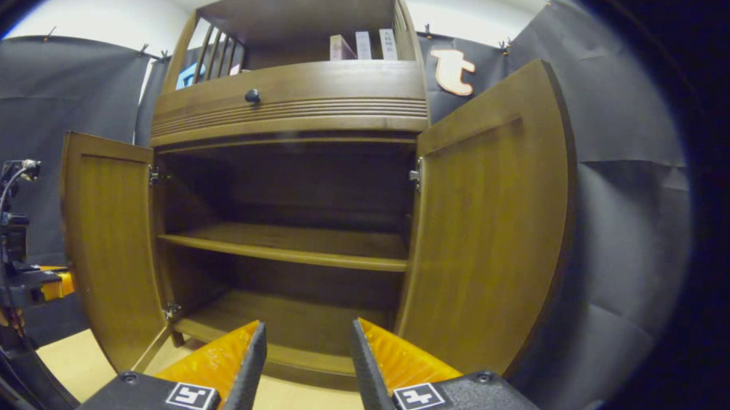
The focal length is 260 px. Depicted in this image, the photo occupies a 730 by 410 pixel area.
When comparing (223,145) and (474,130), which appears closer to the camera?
(474,130)

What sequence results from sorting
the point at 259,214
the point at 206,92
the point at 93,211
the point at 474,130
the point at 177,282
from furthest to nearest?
the point at 259,214 > the point at 177,282 > the point at 206,92 > the point at 93,211 > the point at 474,130

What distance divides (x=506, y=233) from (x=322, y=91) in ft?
1.17

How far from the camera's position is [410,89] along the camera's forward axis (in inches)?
14.90

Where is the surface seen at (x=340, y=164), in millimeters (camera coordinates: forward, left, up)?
(676, 63, 124)

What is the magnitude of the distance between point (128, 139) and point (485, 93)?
135.7 cm

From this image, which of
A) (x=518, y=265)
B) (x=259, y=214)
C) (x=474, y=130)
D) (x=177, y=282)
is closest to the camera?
(x=518, y=265)

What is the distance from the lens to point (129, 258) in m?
0.33

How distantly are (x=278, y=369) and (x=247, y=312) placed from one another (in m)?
0.21

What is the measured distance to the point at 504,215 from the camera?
0.513ft

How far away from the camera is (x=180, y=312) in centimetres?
46.9

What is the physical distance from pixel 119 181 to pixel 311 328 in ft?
1.95

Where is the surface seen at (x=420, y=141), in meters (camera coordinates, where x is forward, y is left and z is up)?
(0.368, -0.085, 0.106)

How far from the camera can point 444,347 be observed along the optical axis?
215mm

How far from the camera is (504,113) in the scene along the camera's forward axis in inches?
5.77

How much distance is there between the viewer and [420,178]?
36.1 cm

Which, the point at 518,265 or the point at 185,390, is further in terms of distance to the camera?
the point at 518,265

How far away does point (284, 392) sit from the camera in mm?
415

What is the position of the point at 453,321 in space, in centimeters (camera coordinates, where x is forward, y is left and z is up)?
(21.1, -9.1, -12.0)

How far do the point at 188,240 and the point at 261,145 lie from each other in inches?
10.69

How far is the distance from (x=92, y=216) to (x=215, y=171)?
1.330ft

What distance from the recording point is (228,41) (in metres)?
0.66

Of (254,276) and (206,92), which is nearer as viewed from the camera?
(206,92)
